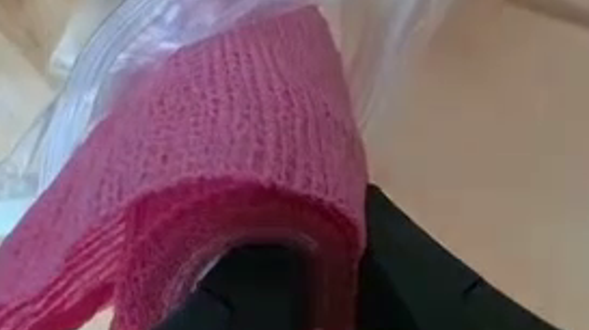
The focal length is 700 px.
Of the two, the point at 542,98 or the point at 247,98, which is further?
the point at 542,98

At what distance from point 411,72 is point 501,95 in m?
0.026

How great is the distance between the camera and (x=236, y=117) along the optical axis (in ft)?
0.317

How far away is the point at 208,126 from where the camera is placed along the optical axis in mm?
96

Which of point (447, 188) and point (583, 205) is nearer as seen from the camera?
point (583, 205)

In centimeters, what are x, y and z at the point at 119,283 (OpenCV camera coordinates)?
(-2.3, 1.6, 9.4)

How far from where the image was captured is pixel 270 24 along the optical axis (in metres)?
0.125

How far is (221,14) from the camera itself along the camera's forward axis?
13.2 centimetres

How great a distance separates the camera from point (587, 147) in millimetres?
141

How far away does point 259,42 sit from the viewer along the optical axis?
0.117 metres

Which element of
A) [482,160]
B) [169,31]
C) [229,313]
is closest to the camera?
[229,313]

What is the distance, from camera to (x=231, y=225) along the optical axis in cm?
8.9

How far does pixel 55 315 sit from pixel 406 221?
49 millimetres

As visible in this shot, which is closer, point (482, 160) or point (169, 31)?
point (169, 31)

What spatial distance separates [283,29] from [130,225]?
50mm

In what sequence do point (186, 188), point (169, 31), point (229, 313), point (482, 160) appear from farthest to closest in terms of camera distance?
point (482, 160)
point (169, 31)
point (186, 188)
point (229, 313)

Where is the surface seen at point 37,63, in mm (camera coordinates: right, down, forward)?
(-135, -53, 356)

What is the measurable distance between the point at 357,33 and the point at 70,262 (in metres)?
0.101

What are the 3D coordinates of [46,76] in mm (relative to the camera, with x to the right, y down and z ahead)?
(-127, -45, 349)

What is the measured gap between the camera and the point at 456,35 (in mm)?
161

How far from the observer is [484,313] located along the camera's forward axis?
2.71 inches

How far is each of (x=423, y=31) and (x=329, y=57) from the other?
0.177 ft

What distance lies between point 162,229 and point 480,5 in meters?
0.099
